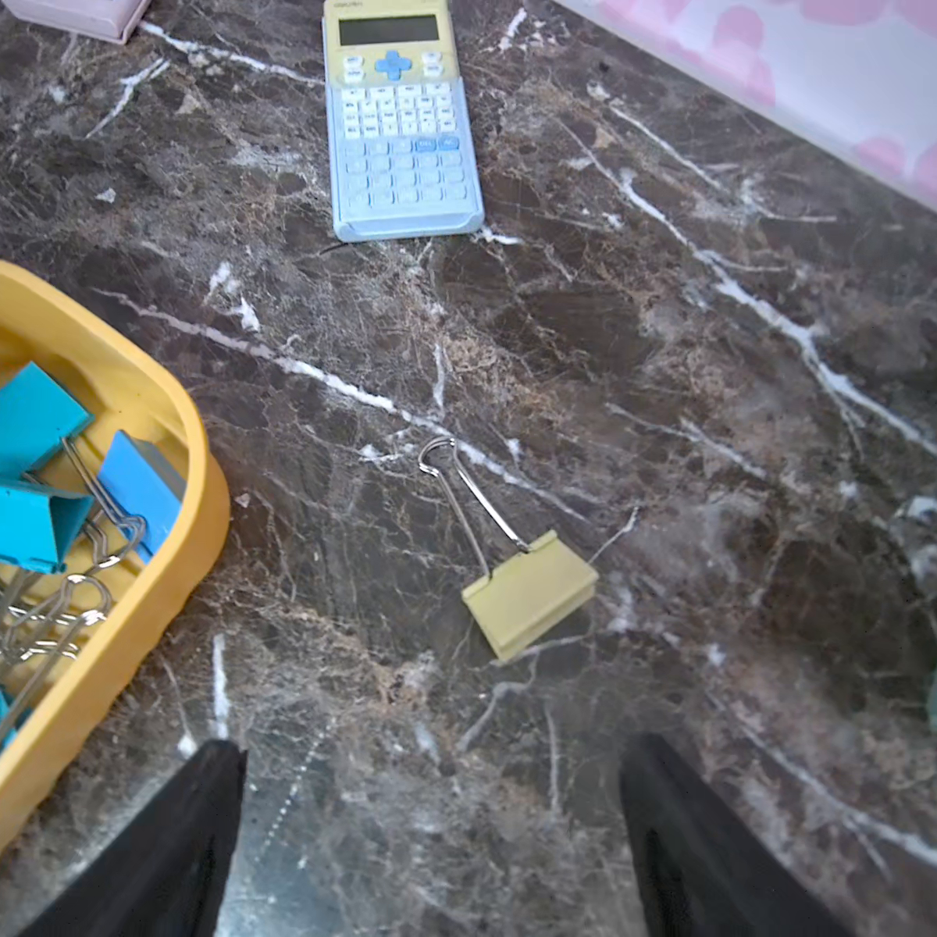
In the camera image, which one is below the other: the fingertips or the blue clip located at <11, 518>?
the fingertips

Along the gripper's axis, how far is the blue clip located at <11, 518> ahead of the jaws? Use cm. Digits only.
11.7

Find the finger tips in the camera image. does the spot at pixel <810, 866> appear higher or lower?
lower

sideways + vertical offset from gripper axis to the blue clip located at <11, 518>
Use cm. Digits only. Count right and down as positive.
-16.8, 2.3

